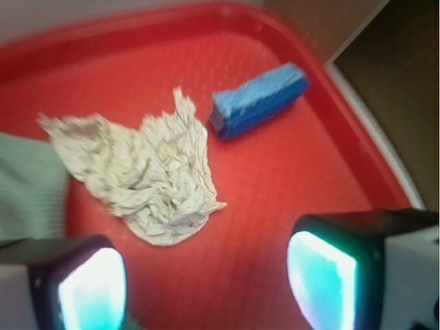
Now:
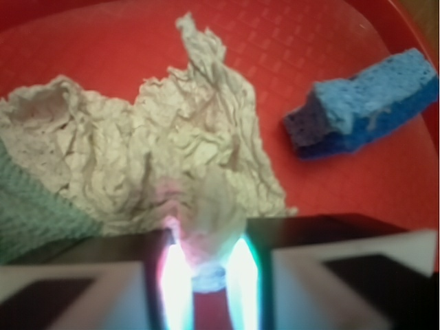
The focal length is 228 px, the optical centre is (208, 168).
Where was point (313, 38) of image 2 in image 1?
[240, 63]
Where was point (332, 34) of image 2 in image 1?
[252, 59]
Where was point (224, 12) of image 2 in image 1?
[185, 55]
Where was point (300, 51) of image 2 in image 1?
[231, 72]
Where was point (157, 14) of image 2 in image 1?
[148, 60]
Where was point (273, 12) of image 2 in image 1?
[215, 51]
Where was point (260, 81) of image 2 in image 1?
[209, 92]
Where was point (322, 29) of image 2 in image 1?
[245, 57]
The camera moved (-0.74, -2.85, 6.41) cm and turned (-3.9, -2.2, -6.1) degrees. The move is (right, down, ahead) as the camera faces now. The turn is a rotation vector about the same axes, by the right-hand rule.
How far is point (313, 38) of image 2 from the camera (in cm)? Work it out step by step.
Same point in image 1: (240, 63)
Lens distortion: too large to triangulate
Depth by eye ≈ 9.4 cm
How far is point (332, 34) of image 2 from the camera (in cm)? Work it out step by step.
Same point in image 1: (252, 59)
Lens distortion: too large to triangulate
Depth by eye ≈ 9.6 cm
